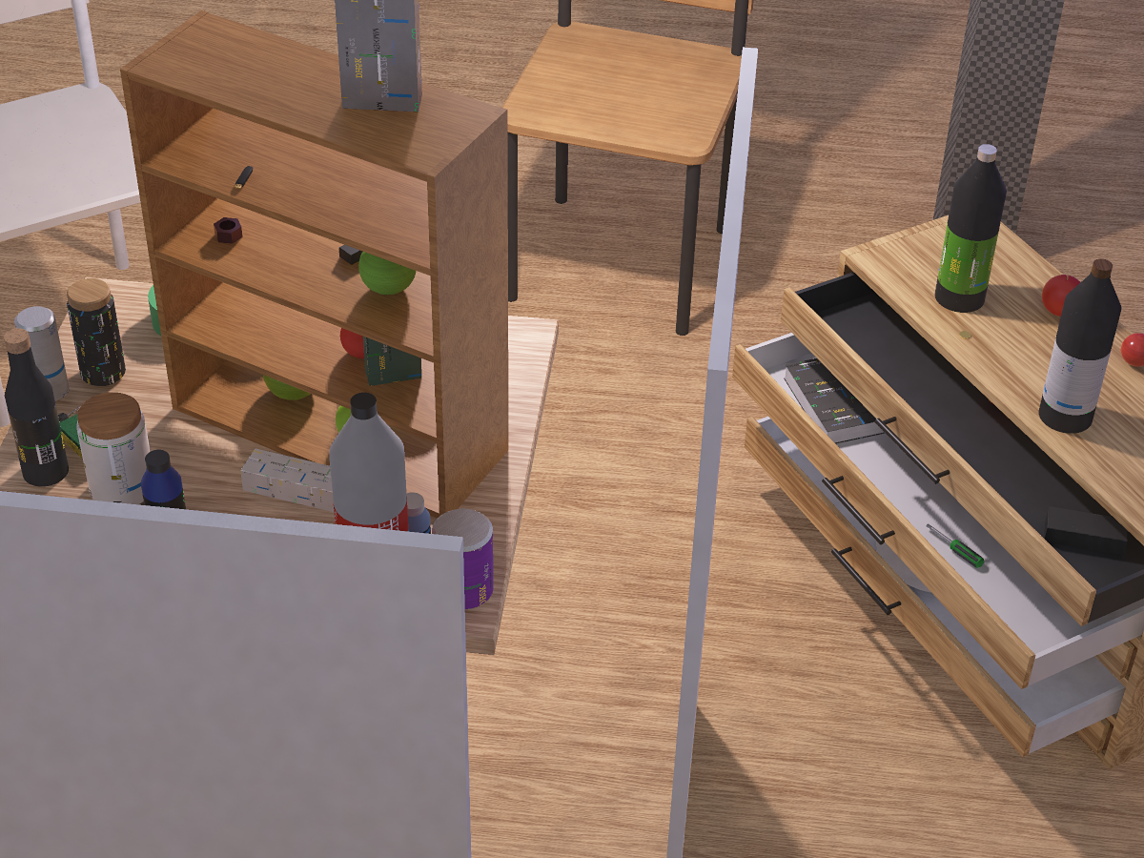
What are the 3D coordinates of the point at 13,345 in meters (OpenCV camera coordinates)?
(-0.693, -0.104, 2.456)

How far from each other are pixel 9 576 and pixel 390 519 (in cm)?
47.9

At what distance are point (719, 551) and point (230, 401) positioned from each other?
4.160ft

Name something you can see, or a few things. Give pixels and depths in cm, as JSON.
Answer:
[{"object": "bottle", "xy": [33, 415], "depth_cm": 251.6}, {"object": "nut", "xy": [228, 230], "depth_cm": 253.6}]

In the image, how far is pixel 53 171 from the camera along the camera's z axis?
149.08 inches

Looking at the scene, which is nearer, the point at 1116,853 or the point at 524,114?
the point at 1116,853

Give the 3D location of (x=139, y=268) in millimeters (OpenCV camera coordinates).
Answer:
(-944, -351, 4317)

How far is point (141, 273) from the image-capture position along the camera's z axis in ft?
14.123

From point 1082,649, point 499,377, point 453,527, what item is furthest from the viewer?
point 1082,649

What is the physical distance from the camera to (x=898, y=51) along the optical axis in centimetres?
505.1

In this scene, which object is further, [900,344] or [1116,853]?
[900,344]

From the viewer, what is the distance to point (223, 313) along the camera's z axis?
2.647m

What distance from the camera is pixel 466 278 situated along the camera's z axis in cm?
236.5

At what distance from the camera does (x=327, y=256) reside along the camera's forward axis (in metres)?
2.526

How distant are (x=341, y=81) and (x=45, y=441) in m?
0.648

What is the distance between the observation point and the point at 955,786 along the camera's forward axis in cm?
330.5

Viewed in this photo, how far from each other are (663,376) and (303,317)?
153.8 cm

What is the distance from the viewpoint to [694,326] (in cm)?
420.2
